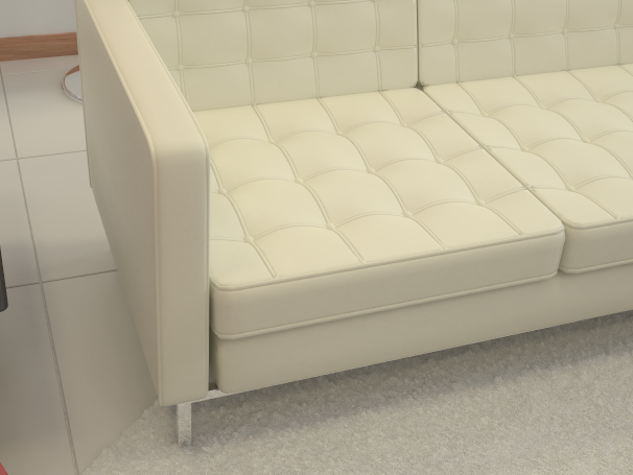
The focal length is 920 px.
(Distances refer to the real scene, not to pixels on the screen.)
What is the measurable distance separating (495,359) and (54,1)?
231 cm

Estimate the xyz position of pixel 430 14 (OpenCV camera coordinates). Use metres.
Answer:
(0.31, -0.61, 2.49)

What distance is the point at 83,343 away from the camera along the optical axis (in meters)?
2.25

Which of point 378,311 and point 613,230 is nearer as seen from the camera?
point 378,311

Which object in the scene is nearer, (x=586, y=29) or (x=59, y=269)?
(x=59, y=269)

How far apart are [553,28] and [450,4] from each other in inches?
13.6

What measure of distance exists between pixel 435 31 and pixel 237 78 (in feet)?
1.89

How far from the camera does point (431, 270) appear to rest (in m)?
1.90

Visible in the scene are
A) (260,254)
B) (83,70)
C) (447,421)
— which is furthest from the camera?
(83,70)

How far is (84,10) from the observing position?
7.10ft

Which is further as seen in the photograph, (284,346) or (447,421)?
(447,421)

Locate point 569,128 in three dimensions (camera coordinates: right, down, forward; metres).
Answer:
(0.66, -0.28, 2.40)

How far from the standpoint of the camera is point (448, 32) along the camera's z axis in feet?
8.30

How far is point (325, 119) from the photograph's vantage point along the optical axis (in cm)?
236

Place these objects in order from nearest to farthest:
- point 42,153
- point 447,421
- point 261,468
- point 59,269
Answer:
point 261,468 < point 447,421 < point 59,269 < point 42,153

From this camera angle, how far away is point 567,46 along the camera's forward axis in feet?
8.80

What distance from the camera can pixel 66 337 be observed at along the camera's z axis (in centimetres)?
227

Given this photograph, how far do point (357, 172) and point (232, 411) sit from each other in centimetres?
60

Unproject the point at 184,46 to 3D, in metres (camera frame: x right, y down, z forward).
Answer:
(-0.33, -0.48, 2.27)

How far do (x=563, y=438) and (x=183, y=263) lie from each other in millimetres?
954

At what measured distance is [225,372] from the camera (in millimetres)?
1869

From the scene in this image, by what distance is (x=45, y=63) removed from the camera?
3632 millimetres

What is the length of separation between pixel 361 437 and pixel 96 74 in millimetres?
1003
